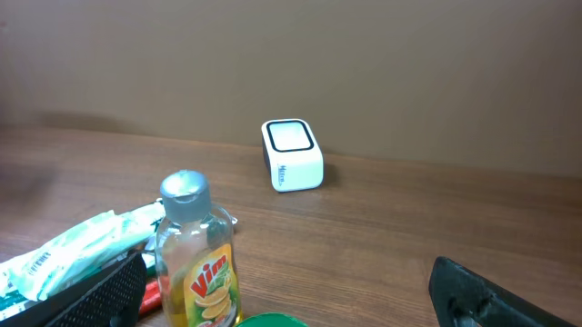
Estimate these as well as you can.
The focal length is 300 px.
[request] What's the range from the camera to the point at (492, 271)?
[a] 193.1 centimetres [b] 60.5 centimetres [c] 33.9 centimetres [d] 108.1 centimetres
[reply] [c] 33.9 centimetres
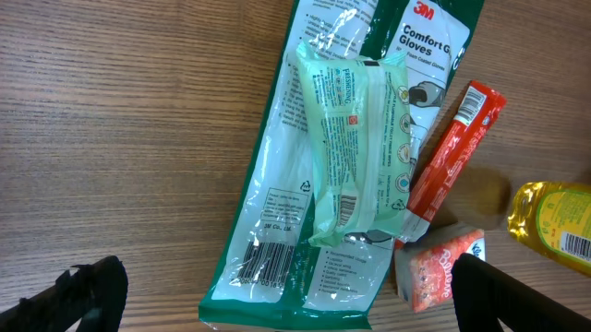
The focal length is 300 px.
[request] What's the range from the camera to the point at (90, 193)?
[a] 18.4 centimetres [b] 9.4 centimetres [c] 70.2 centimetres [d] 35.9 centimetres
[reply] [a] 18.4 centimetres
